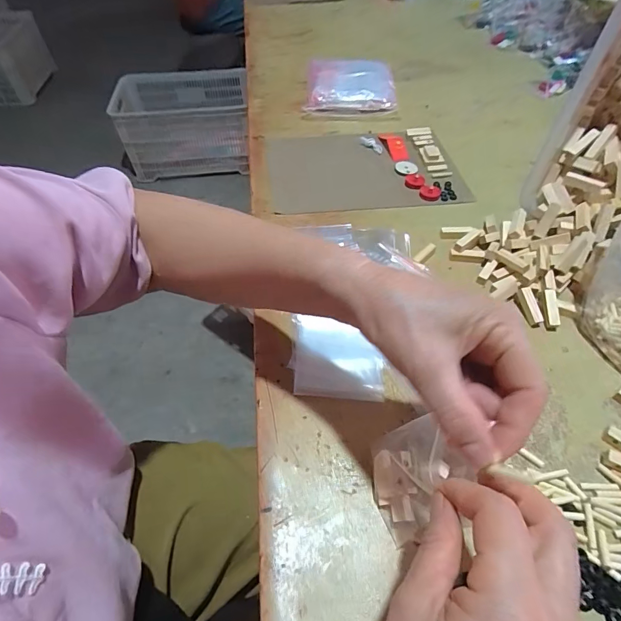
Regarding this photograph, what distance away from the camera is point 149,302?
1432mm

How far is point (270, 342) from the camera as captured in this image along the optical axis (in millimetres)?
394

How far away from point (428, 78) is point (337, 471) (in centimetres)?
85.5

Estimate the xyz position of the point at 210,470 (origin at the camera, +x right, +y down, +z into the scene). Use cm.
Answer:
(-11.4, 18.4, 43.0)

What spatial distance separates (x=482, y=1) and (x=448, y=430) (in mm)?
1551

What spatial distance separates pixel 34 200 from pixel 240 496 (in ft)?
1.10

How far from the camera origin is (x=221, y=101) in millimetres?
2264

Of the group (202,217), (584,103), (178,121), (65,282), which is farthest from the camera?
(178,121)

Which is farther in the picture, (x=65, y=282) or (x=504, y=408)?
(x=65, y=282)

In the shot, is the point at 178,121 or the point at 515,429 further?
the point at 178,121

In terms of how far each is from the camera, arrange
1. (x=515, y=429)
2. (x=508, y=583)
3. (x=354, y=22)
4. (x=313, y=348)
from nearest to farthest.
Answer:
(x=508, y=583), (x=515, y=429), (x=313, y=348), (x=354, y=22)

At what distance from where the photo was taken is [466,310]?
20.6cm

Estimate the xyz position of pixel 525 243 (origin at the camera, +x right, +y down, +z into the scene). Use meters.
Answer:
(0.263, -0.080, 0.467)

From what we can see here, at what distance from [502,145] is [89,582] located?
0.79 m

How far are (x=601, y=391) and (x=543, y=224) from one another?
8.15 inches

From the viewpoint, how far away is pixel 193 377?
4.430 ft

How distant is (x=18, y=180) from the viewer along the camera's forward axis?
239 millimetres

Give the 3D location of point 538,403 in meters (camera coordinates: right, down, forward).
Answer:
(0.117, 0.048, 0.191)

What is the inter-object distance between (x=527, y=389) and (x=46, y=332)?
29.9cm

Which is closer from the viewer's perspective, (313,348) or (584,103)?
(313,348)

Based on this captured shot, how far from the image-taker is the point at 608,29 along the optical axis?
1.246 ft

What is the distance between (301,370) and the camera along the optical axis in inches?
14.27

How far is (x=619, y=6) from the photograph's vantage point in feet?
1.22
